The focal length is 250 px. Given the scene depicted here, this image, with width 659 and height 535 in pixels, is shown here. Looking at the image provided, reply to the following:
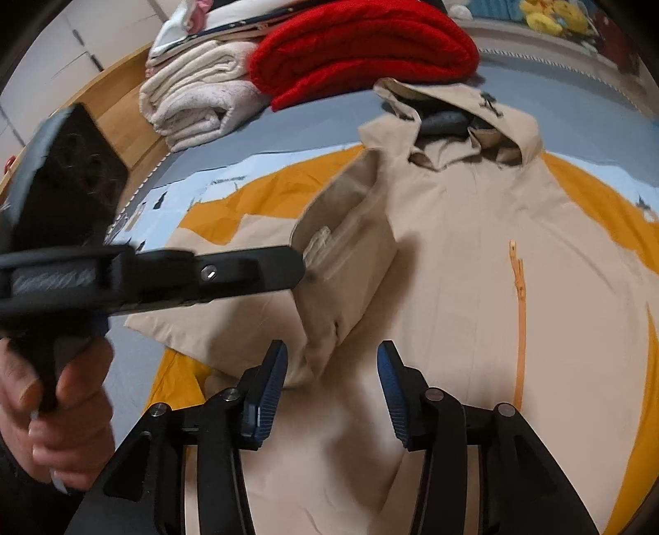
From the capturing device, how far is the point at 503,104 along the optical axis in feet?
1.04

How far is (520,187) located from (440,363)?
20.0 centimetres

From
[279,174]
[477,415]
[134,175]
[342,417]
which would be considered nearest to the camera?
[477,415]

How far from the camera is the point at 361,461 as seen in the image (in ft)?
0.48

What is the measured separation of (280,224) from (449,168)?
20.9 cm

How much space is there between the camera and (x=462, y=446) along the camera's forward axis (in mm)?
51

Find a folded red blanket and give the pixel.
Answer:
(363,45)

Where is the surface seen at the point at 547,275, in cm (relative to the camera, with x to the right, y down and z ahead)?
(18.9, -0.4, 16.1)

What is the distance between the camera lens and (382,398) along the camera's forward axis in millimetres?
167

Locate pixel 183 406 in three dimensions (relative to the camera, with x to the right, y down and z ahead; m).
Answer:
(-0.159, 0.137, 0.217)

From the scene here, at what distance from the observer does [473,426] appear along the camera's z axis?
0.199 feet

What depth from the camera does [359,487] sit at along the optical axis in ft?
0.45

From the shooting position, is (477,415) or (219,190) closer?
(477,415)

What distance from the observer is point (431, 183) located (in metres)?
0.25

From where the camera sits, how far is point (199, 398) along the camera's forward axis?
217mm

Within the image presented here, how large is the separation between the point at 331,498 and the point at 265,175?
458 mm

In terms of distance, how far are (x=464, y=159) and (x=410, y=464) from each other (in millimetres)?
315

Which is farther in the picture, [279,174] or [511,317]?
[279,174]
